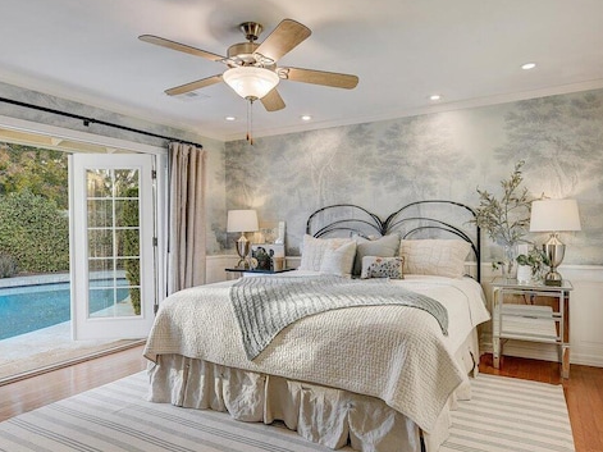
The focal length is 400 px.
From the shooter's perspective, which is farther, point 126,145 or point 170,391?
point 126,145

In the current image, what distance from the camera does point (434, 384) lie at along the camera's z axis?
2051mm

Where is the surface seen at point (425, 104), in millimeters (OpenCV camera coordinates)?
(1304, -1270, 4153)

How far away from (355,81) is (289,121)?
246cm

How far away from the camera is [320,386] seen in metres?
2.29

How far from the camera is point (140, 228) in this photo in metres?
4.77

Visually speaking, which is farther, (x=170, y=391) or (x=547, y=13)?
(x=170, y=391)

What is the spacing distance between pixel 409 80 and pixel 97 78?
8.84 ft

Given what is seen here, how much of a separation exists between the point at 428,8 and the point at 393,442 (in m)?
2.45

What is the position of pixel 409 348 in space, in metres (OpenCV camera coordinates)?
(0.55, 0.63, 2.01)

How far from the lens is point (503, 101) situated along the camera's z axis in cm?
383

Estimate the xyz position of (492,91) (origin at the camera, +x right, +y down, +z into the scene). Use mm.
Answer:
(1824, -1281, 3754)

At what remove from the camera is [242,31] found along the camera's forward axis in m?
2.65

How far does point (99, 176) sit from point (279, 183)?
2075 mm

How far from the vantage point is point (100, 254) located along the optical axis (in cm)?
466

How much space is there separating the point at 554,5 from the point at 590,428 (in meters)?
2.54

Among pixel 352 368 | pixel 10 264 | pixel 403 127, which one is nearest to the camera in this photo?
pixel 352 368

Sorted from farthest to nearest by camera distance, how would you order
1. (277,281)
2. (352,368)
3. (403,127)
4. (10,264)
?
(10,264)
(403,127)
(277,281)
(352,368)

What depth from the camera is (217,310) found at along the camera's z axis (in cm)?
271

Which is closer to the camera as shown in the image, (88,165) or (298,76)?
(298,76)

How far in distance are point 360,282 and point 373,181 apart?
1.66 meters

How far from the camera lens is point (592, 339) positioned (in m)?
3.44

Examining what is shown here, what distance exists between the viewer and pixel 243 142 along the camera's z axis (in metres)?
5.57
